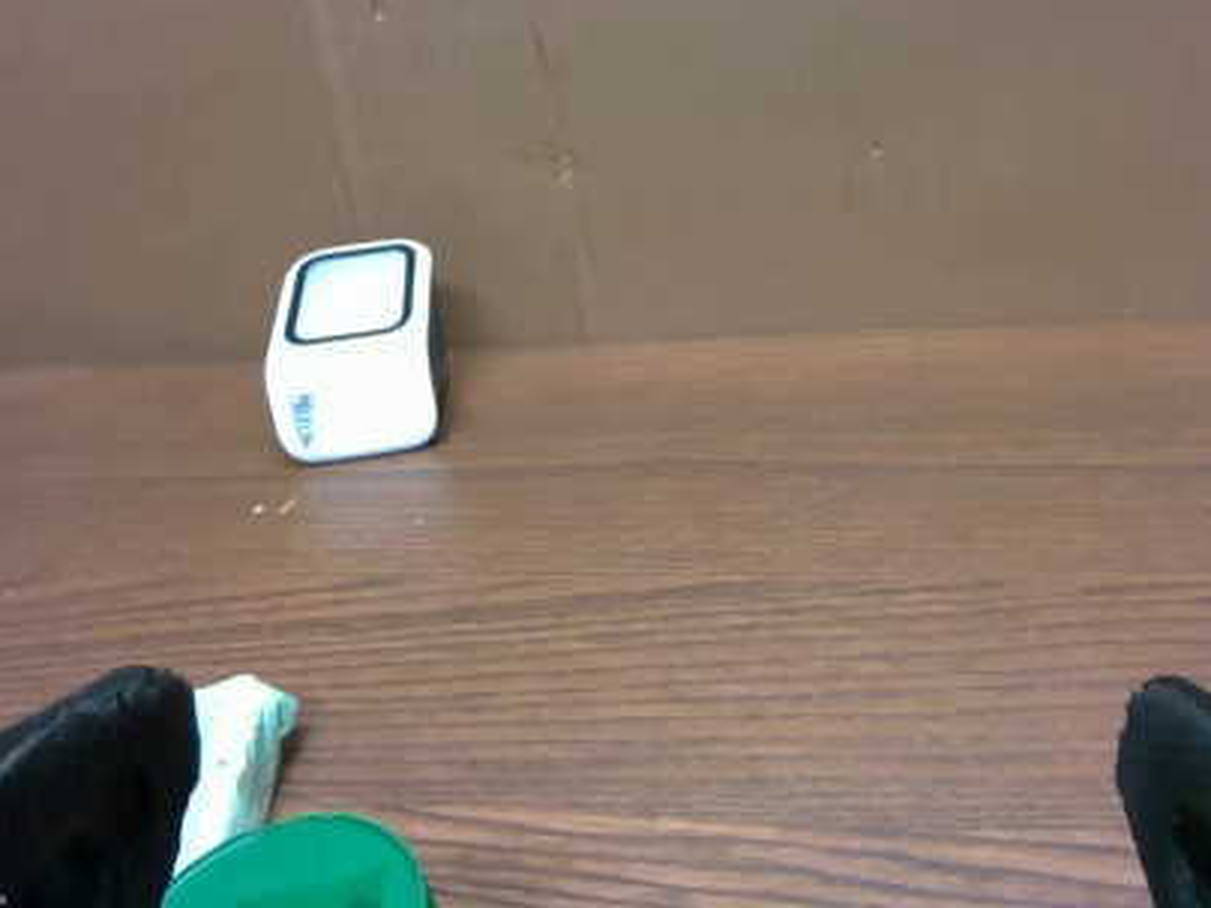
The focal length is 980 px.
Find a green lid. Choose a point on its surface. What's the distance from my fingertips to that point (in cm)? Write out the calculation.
Where the fingertips would meet: at (657, 720), depth ≈ 9.5 cm
Green lid: at (325, 861), depth ≈ 20.4 cm
Ahead = object depth − fingertip depth = 20.4 − 9.5 = 10.9 cm
Right of the fingertips ≈ -7.1 cm
Down from the fingertips ≈ 7.1 cm
Distance = √(ahead² + right² + down²) = √(10.9² + (-7.1)² + 7.1²) = 14.8 cm
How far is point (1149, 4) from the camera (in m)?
0.516
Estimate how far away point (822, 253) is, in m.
0.608
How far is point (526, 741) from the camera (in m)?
0.340
